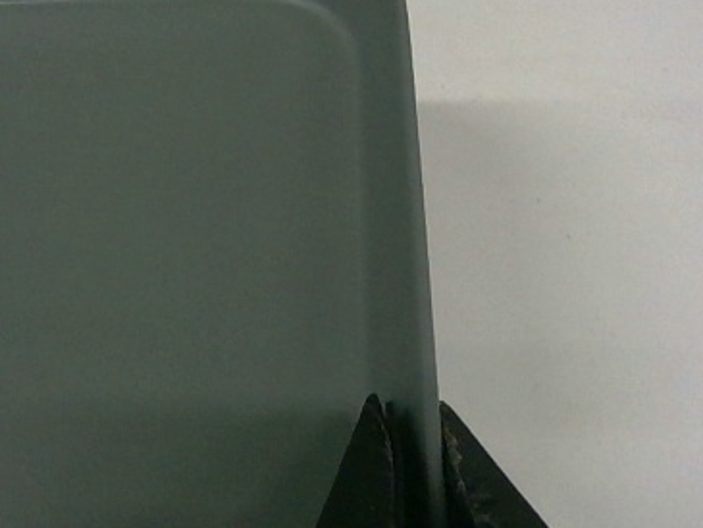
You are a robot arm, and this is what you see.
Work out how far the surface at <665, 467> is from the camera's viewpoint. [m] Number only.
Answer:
0.164
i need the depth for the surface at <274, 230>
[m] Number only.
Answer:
0.127
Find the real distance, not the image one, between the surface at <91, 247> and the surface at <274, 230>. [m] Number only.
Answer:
0.030
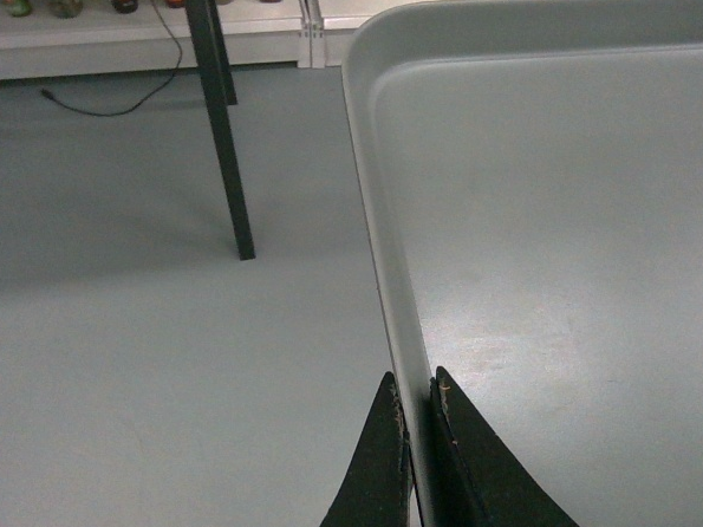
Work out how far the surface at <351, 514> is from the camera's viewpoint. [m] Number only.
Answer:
0.062
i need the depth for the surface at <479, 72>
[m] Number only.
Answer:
0.155
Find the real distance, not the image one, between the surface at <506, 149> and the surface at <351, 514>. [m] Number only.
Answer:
0.112
